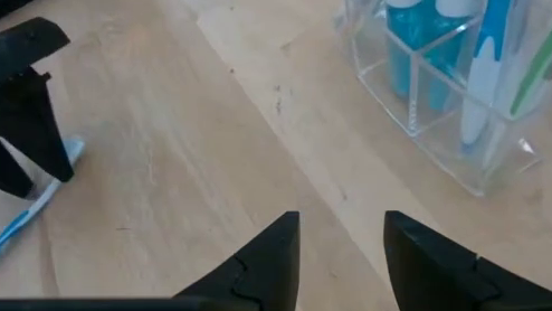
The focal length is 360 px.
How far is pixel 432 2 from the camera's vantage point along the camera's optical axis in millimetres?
184

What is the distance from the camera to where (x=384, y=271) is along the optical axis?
201mm

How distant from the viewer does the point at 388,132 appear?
0.802ft

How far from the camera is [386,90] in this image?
0.860 feet

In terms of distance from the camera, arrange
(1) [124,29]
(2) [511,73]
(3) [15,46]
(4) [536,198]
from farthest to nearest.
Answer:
1. (1) [124,29]
2. (3) [15,46]
3. (4) [536,198]
4. (2) [511,73]

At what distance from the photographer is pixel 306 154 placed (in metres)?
0.26

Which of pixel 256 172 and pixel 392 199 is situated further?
pixel 256 172

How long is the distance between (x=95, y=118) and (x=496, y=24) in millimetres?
320

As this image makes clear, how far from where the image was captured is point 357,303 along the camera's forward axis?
0.20 m

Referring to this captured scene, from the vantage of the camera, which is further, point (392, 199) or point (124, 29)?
point (124, 29)

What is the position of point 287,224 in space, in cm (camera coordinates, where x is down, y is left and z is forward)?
(1.8, -0.3, 9.3)

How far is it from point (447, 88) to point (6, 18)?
1.732 feet

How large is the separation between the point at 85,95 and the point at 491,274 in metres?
0.38

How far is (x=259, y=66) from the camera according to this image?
311mm

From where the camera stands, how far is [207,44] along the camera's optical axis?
346 mm

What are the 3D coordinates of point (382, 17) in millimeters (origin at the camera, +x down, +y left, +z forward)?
(-83, -65, 215)

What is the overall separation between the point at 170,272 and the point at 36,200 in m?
0.15
